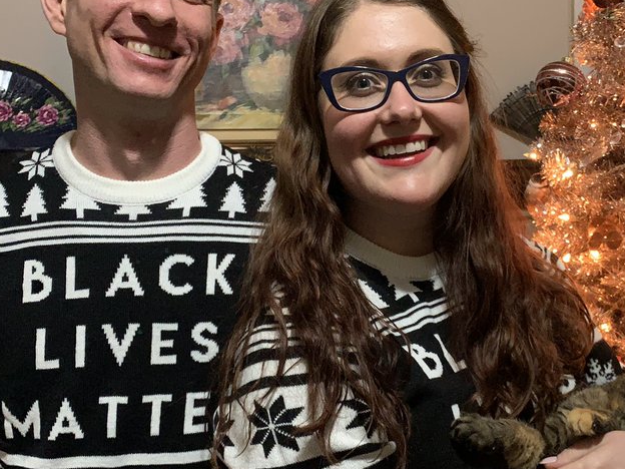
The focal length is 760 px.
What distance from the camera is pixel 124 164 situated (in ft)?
3.68

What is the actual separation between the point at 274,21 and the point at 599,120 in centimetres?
111

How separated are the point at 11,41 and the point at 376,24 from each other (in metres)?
1.80

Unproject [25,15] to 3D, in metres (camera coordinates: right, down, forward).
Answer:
(-0.85, -0.66, 2.45)

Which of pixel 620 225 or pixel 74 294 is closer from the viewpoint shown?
pixel 74 294

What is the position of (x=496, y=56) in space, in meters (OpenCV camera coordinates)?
(0.63, -0.61, 2.57)

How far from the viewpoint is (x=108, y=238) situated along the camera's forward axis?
1.08 metres

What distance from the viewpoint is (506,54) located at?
2.57 m

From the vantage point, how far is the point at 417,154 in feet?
3.15

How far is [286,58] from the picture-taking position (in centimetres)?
249

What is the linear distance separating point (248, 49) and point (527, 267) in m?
1.58

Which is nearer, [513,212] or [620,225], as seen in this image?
[513,212]

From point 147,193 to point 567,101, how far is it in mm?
1228

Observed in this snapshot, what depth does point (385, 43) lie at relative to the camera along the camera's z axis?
962 mm

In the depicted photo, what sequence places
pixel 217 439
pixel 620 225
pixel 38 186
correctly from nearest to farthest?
1. pixel 217 439
2. pixel 38 186
3. pixel 620 225

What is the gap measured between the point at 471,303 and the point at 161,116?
506mm

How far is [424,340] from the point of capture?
97 cm

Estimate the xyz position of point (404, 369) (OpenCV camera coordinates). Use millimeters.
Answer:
(113, 166, 932)

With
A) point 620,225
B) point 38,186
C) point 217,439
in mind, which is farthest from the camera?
point 620,225

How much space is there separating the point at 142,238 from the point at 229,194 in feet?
0.45

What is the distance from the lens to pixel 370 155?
3.18 ft

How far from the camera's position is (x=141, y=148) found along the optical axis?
1122 mm

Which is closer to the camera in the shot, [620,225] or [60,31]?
[60,31]
